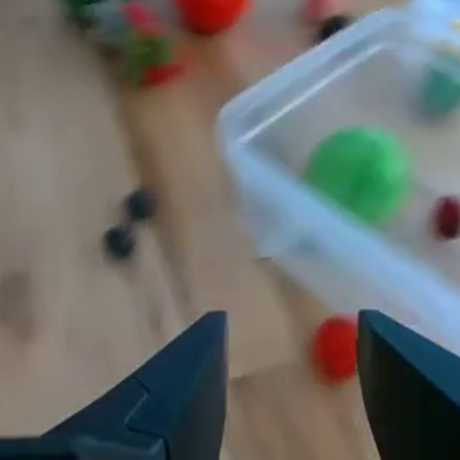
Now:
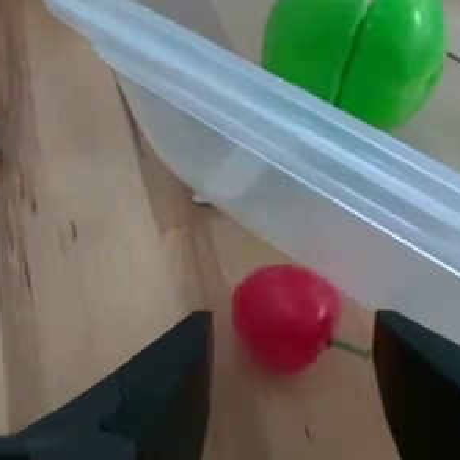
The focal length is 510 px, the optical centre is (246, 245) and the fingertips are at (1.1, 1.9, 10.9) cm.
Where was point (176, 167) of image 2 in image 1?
[251, 233]
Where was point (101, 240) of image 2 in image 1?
[224, 271]
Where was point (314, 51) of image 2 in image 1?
[337, 176]
